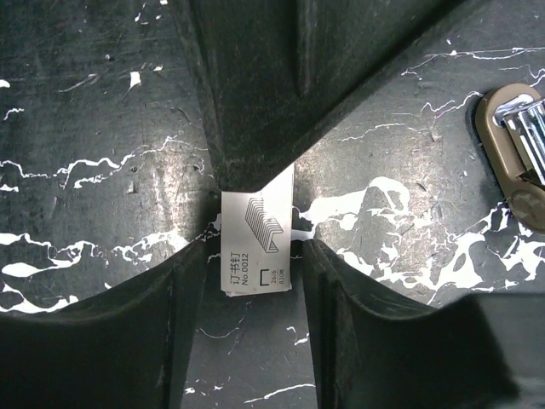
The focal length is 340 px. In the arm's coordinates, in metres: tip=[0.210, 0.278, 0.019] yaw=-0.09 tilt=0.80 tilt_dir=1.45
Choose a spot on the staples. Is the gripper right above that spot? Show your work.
Staples: pixel (257, 234)
Going straight down, the gripper lands at: (254, 245)
Gap right in the image: about 0.001 m
Gap up in the image: about 0.007 m
Image right, in the arm's axes = (cos(yaw), sin(yaw)) = (cos(-0.09), sin(-0.09)) = (0.996, -0.090)
Image up, in the arm's axes = (-sin(yaw), cos(yaw)) = (0.090, 0.996)
Move = gap right * image right + gap up * image up = 0.001 * (0.996, -0.090) + 0.007 * (0.090, 0.996) = (0.002, 0.007) m
Target = tip + move = (0.210, 0.278) + (0.002, 0.007) = (0.212, 0.285) m
Distance to move = sqrt(0.002^2 + 0.007^2) = 0.007 m
Lined up (within 0.02 m)? 0.007 < 0.02, so yes
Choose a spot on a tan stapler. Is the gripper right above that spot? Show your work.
Tan stapler: pixel (519, 153)
Going straight down, the gripper lands at: (254, 245)
Gap right in the image: about 0.114 m
Gap up in the image: about 0.041 m
Image right, in the arm's axes = (cos(yaw), sin(yaw)) = (cos(-0.09), sin(-0.09)) = (0.996, -0.090)
Image up, in the arm's axes = (-sin(yaw), cos(yaw)) = (0.090, 0.996)
Move = gap right * image right + gap up * image up = 0.114 * (0.996, -0.090) + 0.041 * (0.090, 0.996) = (0.117, 0.031) m
Target = tip + move = (0.210, 0.278) + (0.117, 0.031) = (0.327, 0.309) m
Distance to move = sqrt(0.117^2 + 0.031^2) = 0.121 m
Lined up (within 0.02 m)? 0.121 >= 0.02, so no
